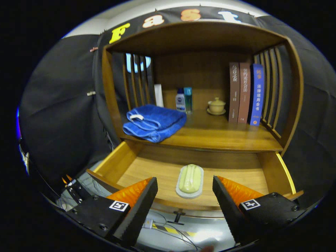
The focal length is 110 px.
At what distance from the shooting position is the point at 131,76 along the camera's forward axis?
0.423 metres

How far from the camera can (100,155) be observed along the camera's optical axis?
1.230 m

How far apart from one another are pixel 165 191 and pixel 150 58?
0.666 meters

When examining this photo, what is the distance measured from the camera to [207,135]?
1.079 ft

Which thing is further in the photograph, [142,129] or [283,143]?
[142,129]

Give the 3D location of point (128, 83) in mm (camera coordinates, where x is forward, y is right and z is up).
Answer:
(400, -161, 188)

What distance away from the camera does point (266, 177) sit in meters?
0.214

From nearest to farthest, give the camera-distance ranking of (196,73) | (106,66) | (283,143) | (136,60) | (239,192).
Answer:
(239,192)
(283,143)
(106,66)
(136,60)
(196,73)

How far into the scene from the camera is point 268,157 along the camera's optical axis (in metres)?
0.230

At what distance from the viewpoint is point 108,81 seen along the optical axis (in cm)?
31.1

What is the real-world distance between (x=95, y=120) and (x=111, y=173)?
3.751ft

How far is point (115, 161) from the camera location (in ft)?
1.086

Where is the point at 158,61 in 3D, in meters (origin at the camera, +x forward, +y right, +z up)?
(0.538, -0.068, 0.404)

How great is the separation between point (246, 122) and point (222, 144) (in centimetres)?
19.8

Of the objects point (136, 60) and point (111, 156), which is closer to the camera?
point (111, 156)

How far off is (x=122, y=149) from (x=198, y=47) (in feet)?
1.856

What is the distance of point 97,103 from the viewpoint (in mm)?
1127
